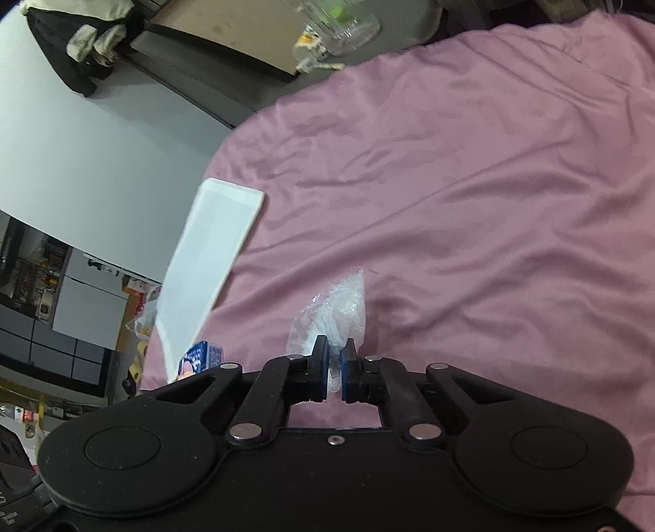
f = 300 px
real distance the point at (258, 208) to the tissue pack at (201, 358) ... 22.2 cm
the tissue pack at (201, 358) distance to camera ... 18.3 cm
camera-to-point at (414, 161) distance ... 22.8 cm
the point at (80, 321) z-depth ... 180.2 cm
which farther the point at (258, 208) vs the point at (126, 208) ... the point at (126, 208)
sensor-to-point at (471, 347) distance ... 15.6 cm
